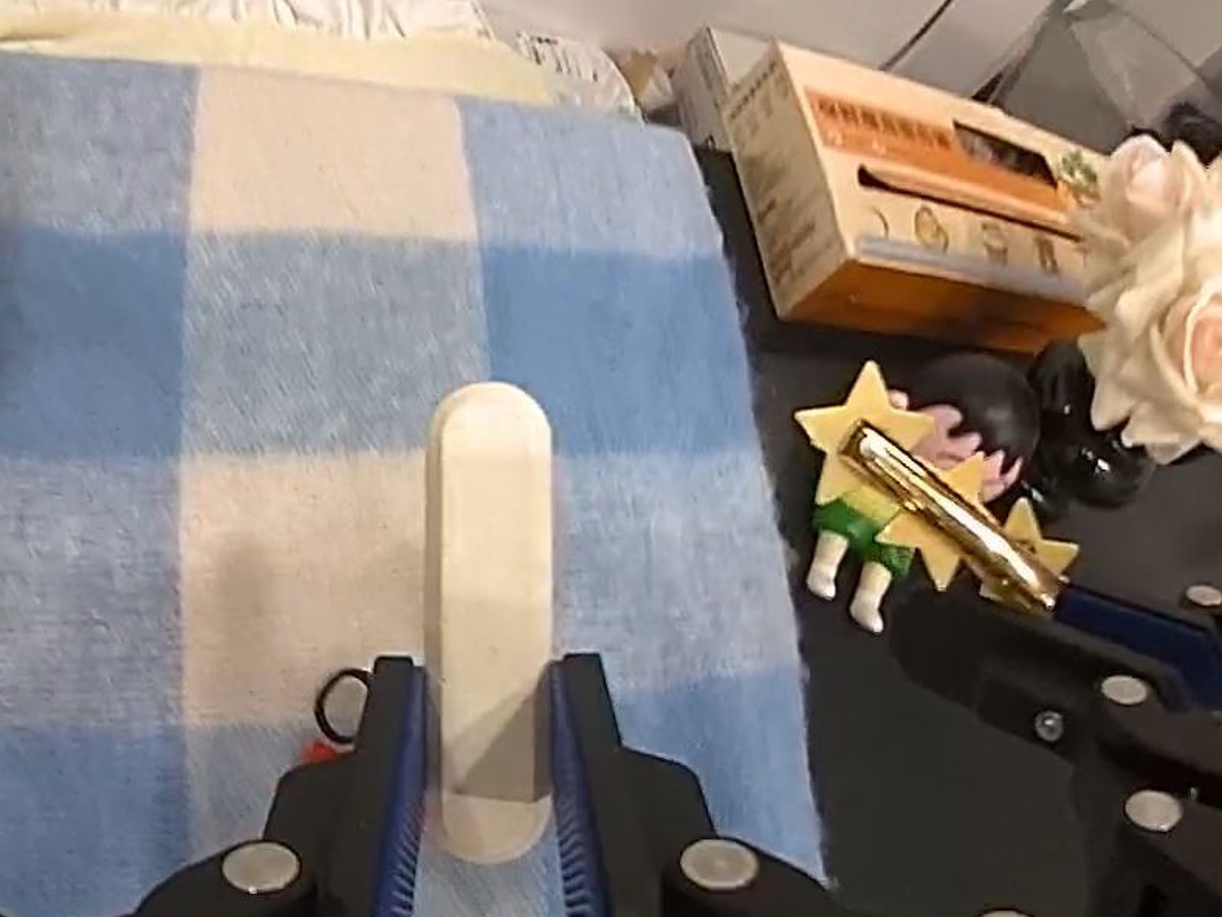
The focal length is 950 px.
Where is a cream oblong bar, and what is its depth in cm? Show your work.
Position in the image: (491, 589)
Edges: (425, 625), (555, 622)
Size in pixels = sqrt((555 - 425)**2 + (625 - 622)**2) = 130 px
Real size ~ 1.7 cm
Depth = focal length * real size / size in pixels = 950 * 1.7 / 130 = 12.4 cm
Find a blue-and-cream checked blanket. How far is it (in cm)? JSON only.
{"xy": [586, 284], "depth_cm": 43.7}
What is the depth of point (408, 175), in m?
0.429
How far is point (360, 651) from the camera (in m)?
0.341
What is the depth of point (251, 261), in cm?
38.7
